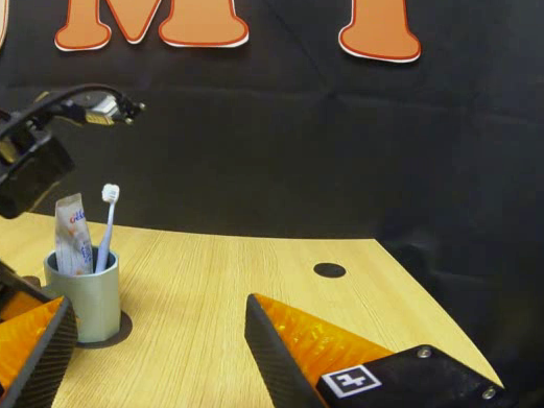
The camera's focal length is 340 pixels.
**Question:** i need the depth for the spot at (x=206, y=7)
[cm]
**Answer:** About 43.7 centimetres

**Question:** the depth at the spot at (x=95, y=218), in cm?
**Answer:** About 59.3 centimetres

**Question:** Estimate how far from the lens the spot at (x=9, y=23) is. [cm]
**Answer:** About 41.0 centimetres

